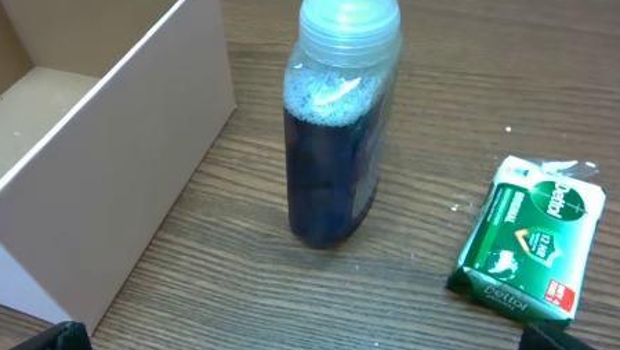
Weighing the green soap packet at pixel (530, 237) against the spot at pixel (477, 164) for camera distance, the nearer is the green soap packet at pixel (530, 237).
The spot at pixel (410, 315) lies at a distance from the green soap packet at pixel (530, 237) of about 72 millimetres.
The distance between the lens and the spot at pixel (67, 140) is 173 millimetres.
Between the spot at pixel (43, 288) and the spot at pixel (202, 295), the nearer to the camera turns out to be the spot at pixel (43, 288).
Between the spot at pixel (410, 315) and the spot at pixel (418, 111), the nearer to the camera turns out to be the spot at pixel (410, 315).
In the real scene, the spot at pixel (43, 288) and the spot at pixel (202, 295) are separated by 79 millimetres, point to point.
